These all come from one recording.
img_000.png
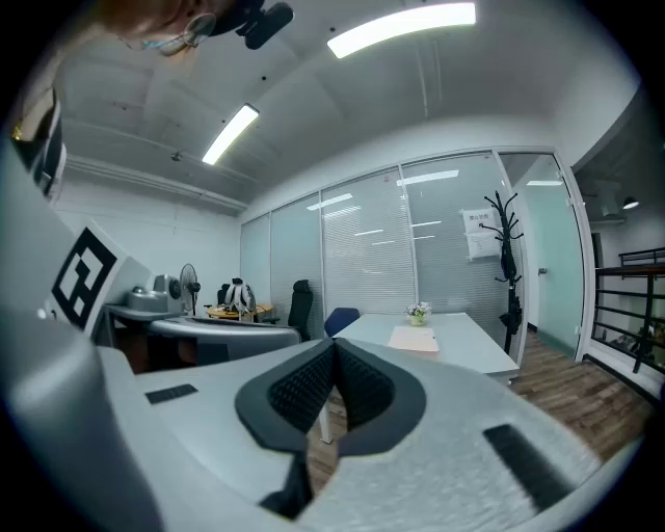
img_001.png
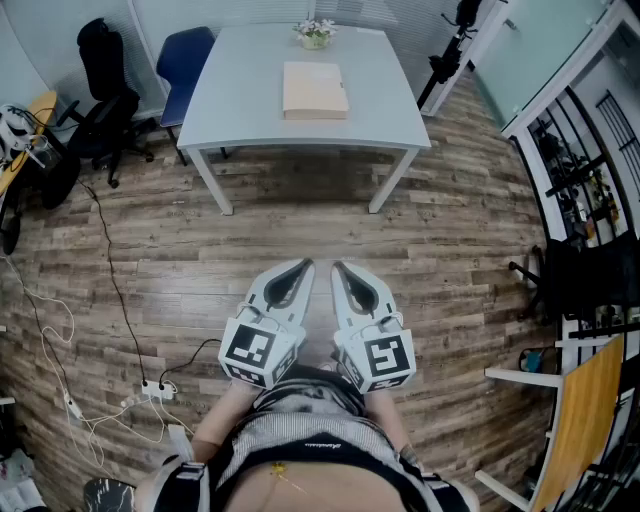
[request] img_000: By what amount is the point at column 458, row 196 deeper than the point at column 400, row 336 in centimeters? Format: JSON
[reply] {"estimate_cm": 43}
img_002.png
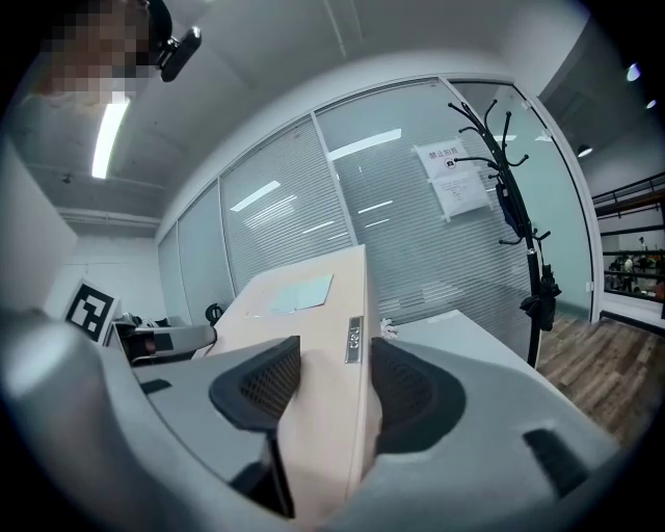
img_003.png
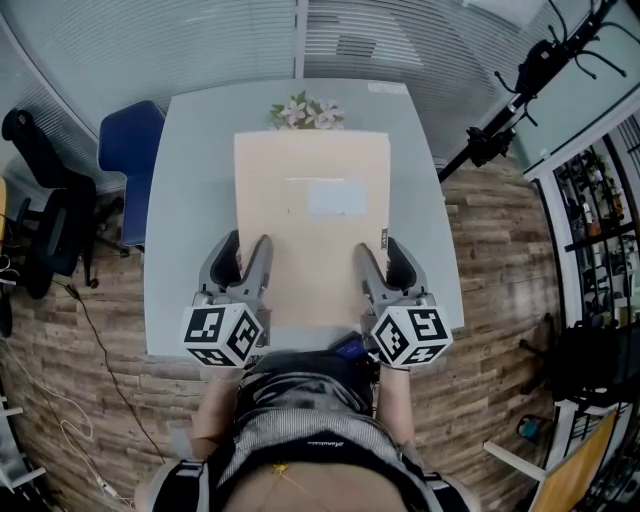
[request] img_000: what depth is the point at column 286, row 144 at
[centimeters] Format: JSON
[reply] {"estimate_cm": 259}
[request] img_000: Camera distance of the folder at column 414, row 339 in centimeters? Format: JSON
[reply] {"estimate_cm": 72}
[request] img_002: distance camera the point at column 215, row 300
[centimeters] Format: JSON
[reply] {"estimate_cm": 128}
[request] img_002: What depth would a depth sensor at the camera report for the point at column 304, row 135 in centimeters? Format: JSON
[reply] {"estimate_cm": 98}
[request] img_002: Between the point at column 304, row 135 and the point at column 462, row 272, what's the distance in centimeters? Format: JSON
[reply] {"estimate_cm": 139}
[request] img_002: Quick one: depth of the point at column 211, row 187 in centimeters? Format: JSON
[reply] {"estimate_cm": 133}
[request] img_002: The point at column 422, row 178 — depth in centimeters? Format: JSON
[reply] {"estimate_cm": 75}
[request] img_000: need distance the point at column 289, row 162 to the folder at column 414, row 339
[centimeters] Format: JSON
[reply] {"estimate_cm": 313}
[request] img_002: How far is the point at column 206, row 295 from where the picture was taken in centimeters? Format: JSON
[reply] {"estimate_cm": 133}
